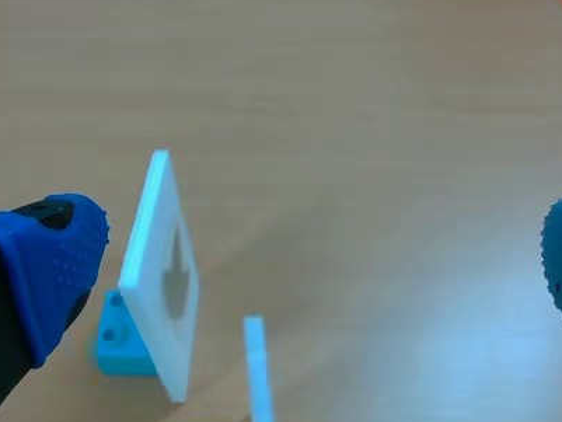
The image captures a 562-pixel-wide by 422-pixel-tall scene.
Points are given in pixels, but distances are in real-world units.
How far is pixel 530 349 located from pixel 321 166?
0.144 m

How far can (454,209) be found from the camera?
11.85 inches

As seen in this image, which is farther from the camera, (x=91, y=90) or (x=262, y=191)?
(x=91, y=90)

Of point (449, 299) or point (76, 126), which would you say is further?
point (76, 126)

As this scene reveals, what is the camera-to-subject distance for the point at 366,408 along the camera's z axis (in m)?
0.235

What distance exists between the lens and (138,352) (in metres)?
0.229

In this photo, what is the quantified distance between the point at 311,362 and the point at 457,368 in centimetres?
6.5

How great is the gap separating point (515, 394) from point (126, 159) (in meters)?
0.234

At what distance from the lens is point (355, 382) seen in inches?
9.50

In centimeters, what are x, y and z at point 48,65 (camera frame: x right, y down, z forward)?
(-15.8, -9.9, 37.1)

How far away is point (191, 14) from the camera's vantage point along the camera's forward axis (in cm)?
41.1

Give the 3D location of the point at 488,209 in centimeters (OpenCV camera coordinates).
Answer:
(11.4, -0.1, 30.2)

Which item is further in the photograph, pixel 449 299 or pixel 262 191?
pixel 262 191

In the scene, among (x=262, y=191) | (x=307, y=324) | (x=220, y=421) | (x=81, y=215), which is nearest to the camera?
(x=81, y=215)

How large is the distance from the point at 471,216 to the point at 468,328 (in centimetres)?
6.8

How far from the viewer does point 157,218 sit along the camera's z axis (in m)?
0.181

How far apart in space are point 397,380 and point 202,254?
11.1cm

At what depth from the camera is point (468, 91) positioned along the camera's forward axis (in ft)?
1.187

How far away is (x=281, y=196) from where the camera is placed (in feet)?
0.998

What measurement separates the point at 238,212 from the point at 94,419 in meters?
0.122

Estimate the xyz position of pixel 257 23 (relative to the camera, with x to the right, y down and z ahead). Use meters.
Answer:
(-0.018, -0.139, 0.405)

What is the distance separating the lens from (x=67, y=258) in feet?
0.321

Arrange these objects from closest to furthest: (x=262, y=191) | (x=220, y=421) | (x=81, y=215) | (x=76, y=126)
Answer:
(x=81, y=215) < (x=220, y=421) < (x=262, y=191) < (x=76, y=126)
